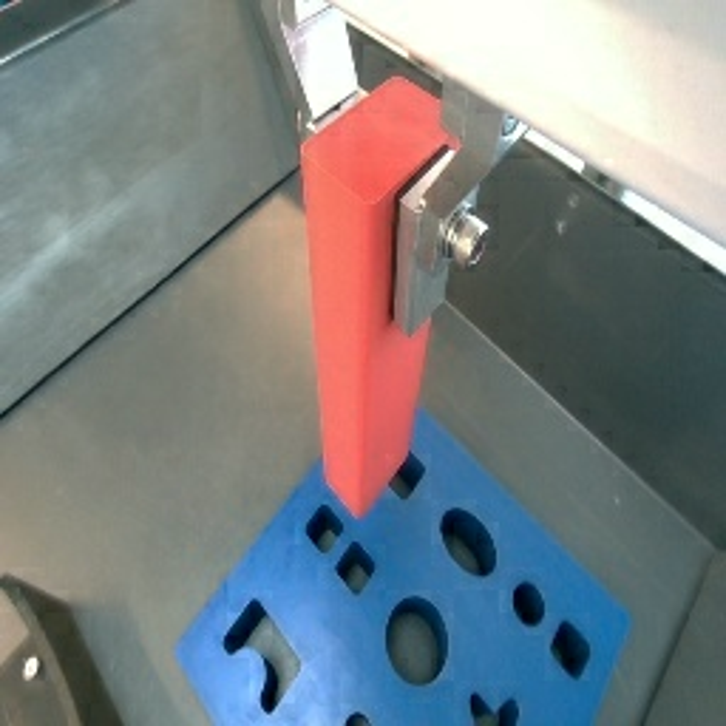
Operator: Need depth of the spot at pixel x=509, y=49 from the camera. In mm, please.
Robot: 70mm
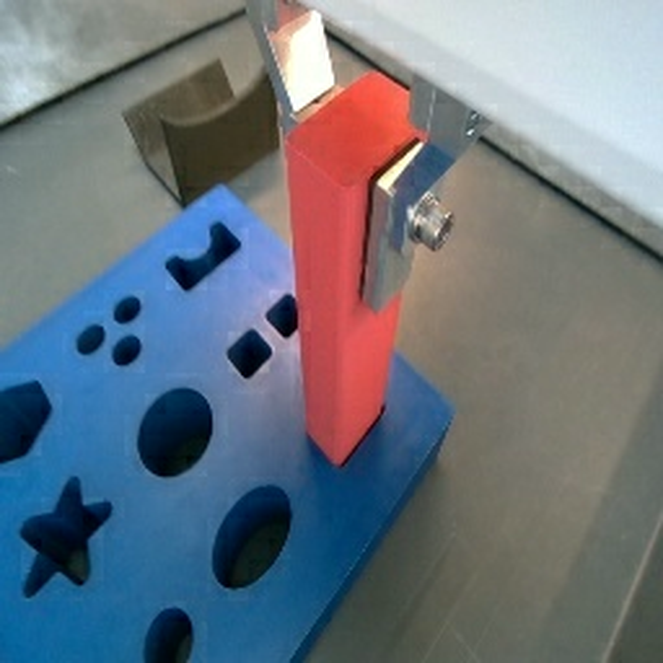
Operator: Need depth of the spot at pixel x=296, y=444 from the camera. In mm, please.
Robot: 229mm
